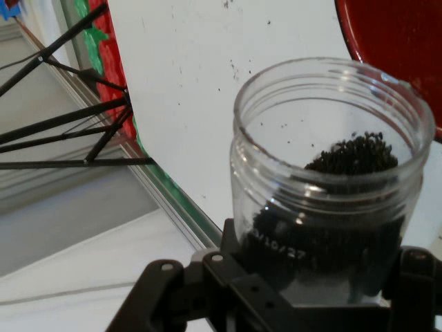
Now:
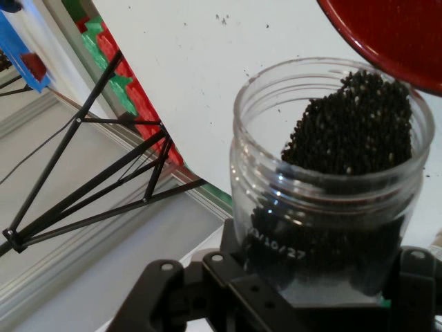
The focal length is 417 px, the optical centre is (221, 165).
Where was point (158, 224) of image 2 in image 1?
[91, 190]
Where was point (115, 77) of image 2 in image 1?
[91, 29]
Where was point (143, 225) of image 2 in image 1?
[75, 186]
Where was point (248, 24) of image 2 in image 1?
[250, 15]
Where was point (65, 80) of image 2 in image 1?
[36, 16]
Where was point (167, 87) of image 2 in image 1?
[145, 54]
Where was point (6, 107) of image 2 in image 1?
out of view
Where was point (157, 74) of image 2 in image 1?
[138, 38]
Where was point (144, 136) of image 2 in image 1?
[103, 98]
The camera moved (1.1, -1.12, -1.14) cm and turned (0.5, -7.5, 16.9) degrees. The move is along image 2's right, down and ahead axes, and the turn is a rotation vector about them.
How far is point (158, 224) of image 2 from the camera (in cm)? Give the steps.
Same point in image 1: (91, 190)
Lens distortion: small
Without the rotation = (91, 190) rotated by (-0.5, 7.5, -16.9) degrees = (161, 221)
Disparity in x = 161 - 158 = 3 px, too small to triangulate
Depth ≈ 119.2 cm
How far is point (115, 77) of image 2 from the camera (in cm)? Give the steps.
Same point in image 1: (91, 29)
Lens distortion: small
Without the rotation = (91, 29) rotated by (-0.5, 7.5, -16.9) degrees = (117, 72)
Disparity in y = 72 - 77 = -5 px, too small to triangulate
Depth ≈ 121.6 cm
